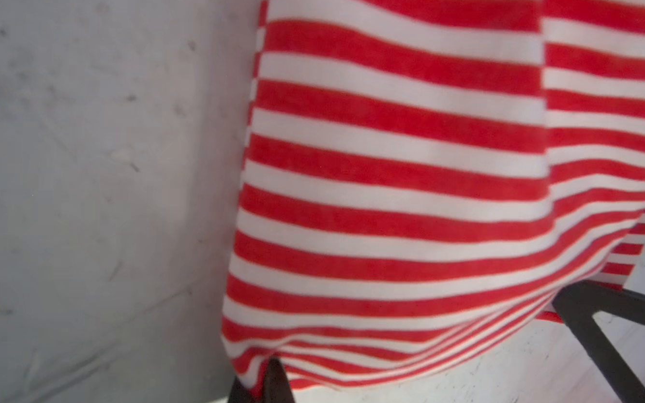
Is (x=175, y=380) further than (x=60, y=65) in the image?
Yes

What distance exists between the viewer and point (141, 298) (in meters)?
0.07

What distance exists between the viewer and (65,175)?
0.05 meters

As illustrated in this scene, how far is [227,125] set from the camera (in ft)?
0.23

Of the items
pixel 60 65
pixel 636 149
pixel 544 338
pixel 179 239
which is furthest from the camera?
pixel 544 338

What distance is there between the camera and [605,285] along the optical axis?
178mm

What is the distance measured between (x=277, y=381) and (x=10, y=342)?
0.197 feet

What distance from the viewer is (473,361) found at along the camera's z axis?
0.597 feet

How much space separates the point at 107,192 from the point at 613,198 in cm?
17.5

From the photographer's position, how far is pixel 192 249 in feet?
0.24

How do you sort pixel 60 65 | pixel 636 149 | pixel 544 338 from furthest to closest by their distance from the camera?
pixel 544 338 → pixel 636 149 → pixel 60 65

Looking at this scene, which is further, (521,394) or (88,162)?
(521,394)

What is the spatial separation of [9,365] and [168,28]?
0.236 feet

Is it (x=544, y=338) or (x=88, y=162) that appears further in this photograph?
(x=544, y=338)

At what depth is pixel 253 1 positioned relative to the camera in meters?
0.06

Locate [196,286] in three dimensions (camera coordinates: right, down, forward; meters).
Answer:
(-0.032, 0.020, 0.078)

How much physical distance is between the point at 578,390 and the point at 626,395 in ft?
0.57

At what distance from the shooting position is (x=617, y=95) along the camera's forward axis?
0.11 m

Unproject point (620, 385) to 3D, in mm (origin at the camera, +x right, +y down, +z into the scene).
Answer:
(127, 75, 171)

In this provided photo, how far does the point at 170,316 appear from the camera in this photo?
76 millimetres

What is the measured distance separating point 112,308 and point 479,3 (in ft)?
0.32

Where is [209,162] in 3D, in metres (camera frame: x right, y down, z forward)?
(-0.026, -0.008, 0.070)
